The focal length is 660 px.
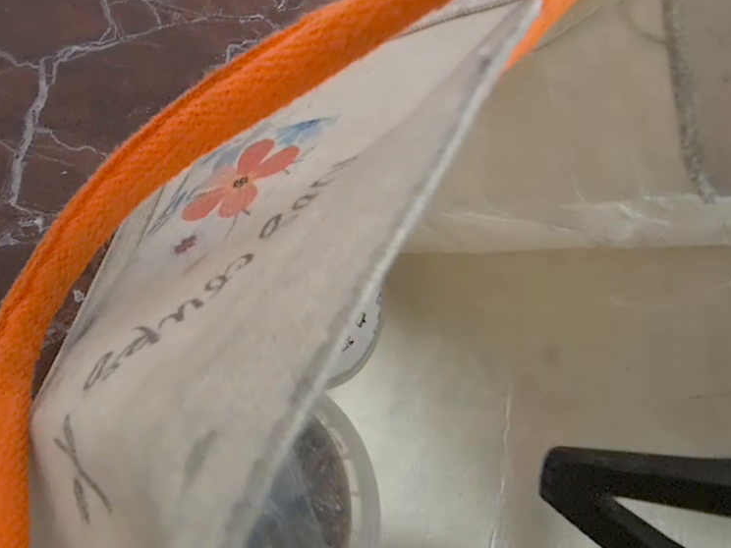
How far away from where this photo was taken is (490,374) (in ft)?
1.076

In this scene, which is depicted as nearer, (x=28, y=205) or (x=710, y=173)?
(x=710, y=173)

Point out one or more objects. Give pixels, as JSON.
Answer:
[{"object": "orange handle", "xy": [3, 419]}]

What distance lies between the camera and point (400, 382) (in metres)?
0.343

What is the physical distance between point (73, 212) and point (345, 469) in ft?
0.360

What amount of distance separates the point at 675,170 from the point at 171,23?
0.939 ft

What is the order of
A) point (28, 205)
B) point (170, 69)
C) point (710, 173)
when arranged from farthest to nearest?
point (170, 69)
point (28, 205)
point (710, 173)

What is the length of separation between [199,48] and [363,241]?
33.1 centimetres

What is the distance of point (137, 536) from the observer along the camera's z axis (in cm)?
8.7

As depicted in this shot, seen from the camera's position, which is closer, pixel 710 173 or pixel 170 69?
pixel 710 173

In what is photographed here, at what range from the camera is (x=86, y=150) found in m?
0.324

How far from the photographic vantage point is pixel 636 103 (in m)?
0.194

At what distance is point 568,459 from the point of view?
20.0 cm

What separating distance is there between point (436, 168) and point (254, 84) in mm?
36

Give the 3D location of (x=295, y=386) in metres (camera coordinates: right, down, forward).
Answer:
(-0.009, 0.013, 0.082)

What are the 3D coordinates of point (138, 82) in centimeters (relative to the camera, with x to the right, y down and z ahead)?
(-12.8, -10.3, 35.3)

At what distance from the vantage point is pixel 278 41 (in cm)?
11.2

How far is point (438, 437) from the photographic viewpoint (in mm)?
335
